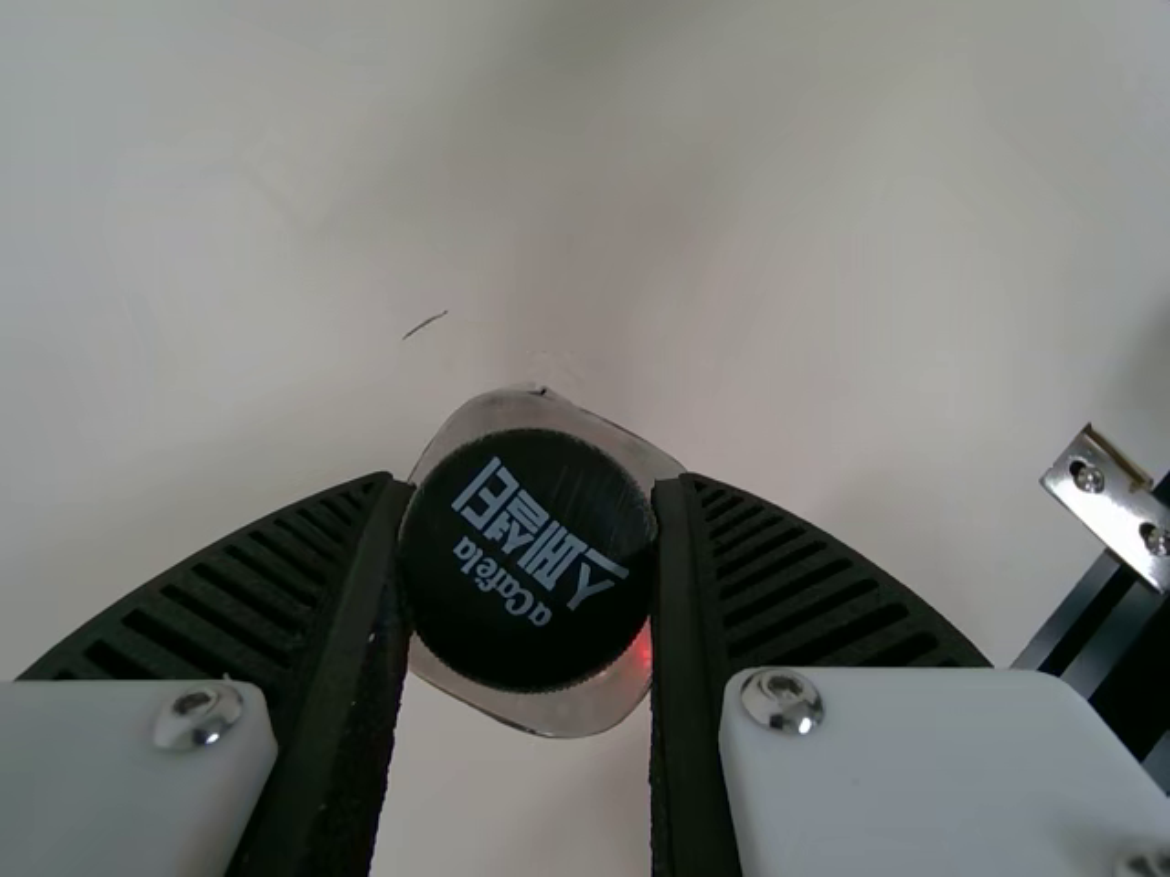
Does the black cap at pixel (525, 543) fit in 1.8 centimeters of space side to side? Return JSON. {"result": false}
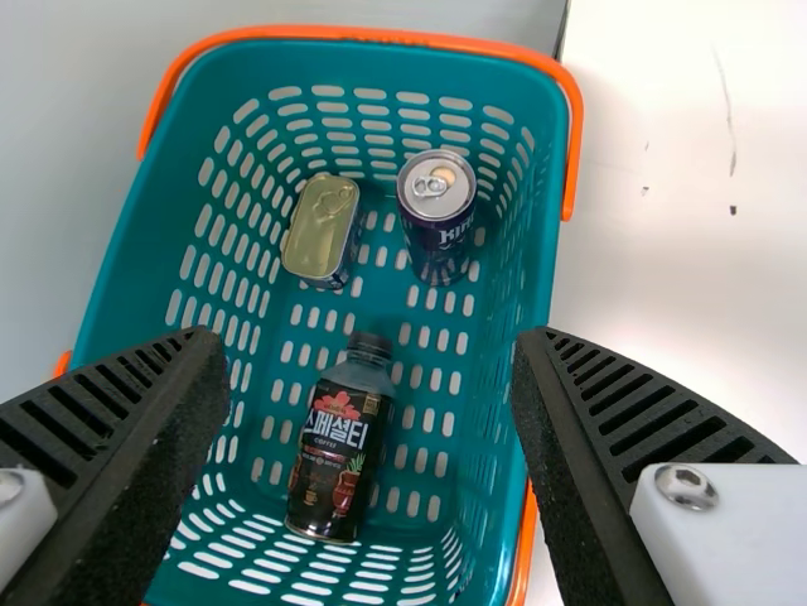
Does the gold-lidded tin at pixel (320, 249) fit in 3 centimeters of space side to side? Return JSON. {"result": false}
